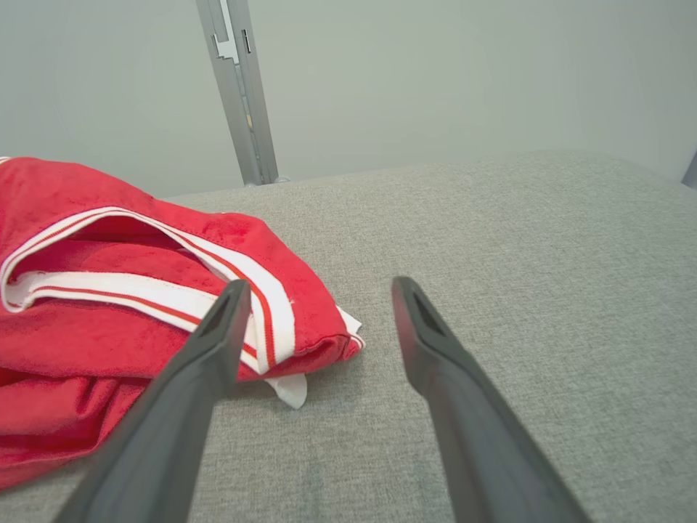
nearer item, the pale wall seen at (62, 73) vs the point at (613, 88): The pale wall seen at (62, 73)
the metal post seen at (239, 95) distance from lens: 61.8 centimeters
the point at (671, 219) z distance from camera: 30.2 centimeters
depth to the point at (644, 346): 20.3 centimeters
